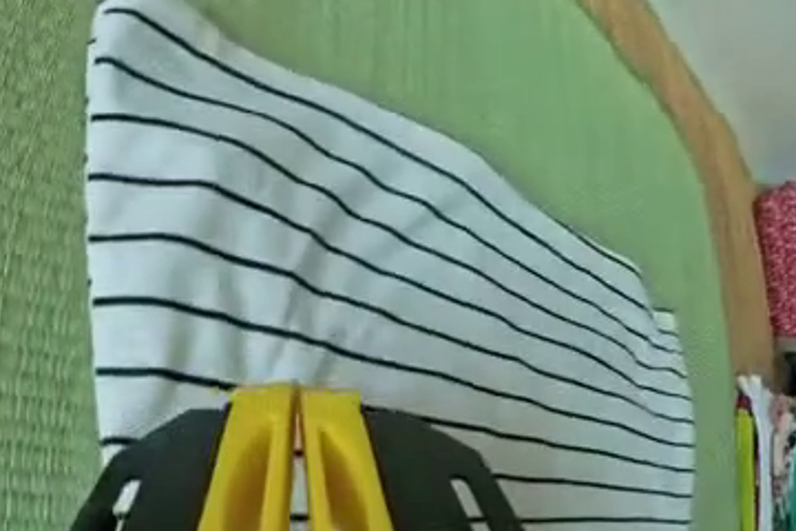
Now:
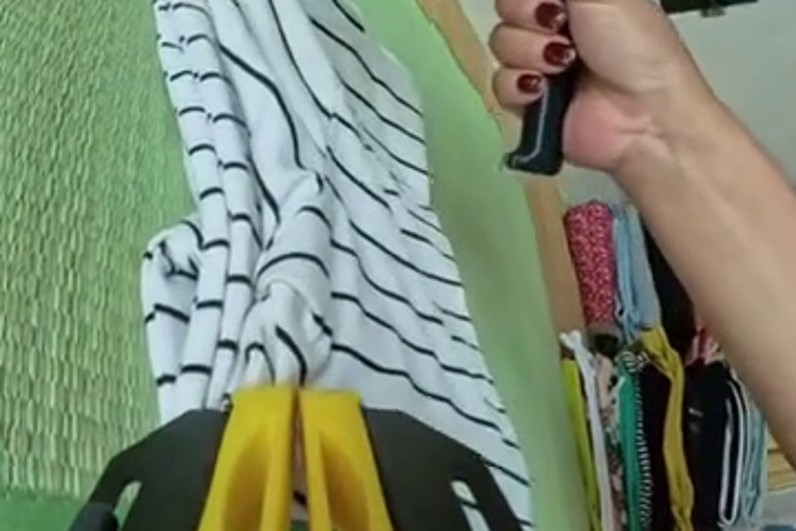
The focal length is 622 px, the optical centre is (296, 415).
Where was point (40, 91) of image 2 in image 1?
out of view
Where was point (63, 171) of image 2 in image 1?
out of view
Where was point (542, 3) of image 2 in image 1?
moved
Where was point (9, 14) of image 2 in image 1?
out of view
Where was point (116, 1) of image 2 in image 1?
[0, 336]
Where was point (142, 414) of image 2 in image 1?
out of view
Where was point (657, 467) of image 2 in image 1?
out of view
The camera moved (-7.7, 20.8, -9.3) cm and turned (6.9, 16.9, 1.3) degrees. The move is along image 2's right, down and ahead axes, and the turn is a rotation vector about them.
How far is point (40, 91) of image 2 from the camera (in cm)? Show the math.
Match in image 1: out of view, so can't triangulate
Depth by eye ≈ 21.6 cm
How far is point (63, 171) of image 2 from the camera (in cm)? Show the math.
Match in image 1: out of view, so can't triangulate
Depth by eye ≈ 21.9 cm
